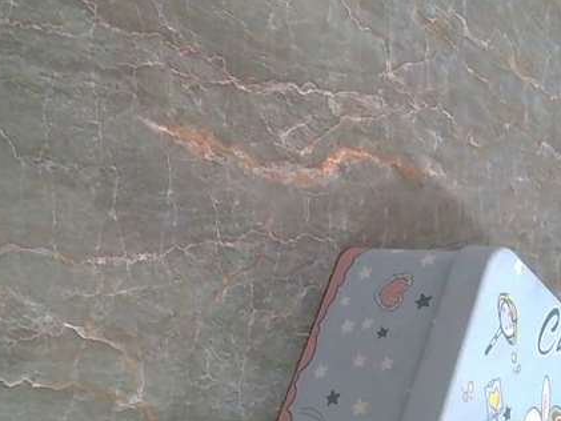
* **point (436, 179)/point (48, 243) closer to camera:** Point (48, 243).
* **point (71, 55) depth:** 17.4 cm.
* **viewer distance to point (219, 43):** 21.6 cm.
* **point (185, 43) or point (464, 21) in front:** Point (185, 43).
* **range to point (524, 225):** 38.3 cm.
